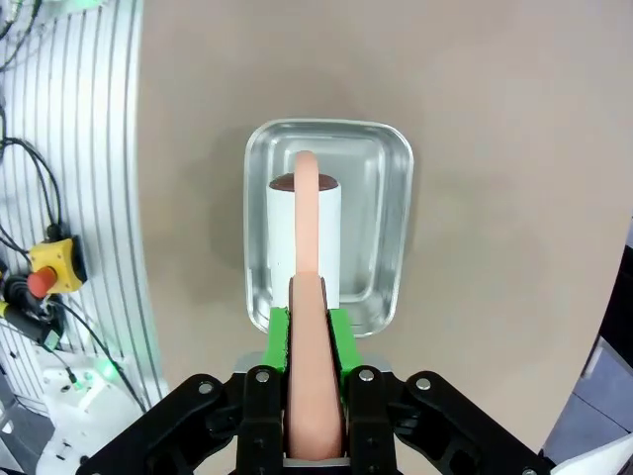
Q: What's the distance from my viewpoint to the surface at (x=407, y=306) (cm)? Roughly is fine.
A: 37 centimeters
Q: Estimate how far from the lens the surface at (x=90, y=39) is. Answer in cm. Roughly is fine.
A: 39 centimeters
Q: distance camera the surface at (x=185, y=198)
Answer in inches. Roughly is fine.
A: 13 inches
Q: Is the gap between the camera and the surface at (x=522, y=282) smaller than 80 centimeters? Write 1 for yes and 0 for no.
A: 1
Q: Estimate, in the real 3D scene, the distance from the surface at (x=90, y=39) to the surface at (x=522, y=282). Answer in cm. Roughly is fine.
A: 67 centimeters
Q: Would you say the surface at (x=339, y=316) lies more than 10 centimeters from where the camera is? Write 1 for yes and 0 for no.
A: 1
